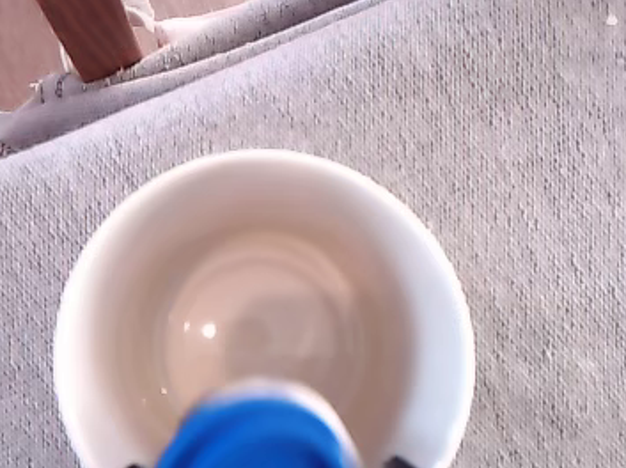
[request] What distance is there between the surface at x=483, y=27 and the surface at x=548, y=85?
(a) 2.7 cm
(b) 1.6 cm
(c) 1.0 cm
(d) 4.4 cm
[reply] (a) 2.7 cm
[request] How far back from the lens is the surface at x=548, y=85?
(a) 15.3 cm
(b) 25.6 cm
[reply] (b) 25.6 cm
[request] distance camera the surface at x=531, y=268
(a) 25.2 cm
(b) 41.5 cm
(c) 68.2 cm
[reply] (a) 25.2 cm
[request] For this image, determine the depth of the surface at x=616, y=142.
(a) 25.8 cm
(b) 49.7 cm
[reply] (a) 25.8 cm
